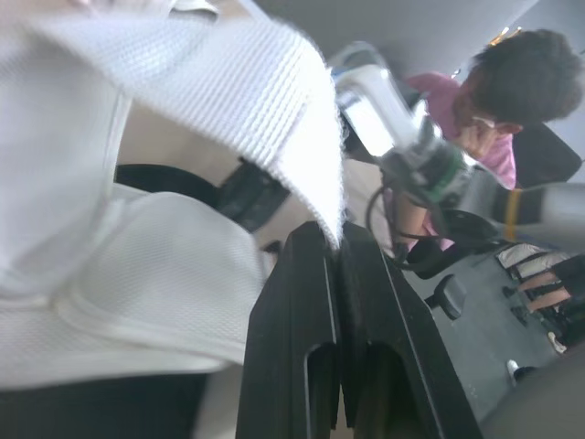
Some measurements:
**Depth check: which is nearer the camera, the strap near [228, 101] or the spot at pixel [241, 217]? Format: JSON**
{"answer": "strap near [228, 101]"}

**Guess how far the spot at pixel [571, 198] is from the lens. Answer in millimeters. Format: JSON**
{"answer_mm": 334}

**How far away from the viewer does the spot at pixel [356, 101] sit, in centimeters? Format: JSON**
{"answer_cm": 18.3}

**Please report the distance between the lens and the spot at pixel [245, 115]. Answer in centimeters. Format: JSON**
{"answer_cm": 6.6}

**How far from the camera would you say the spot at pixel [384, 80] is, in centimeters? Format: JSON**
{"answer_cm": 18.2}

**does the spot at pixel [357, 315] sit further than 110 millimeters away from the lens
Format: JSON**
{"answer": false}

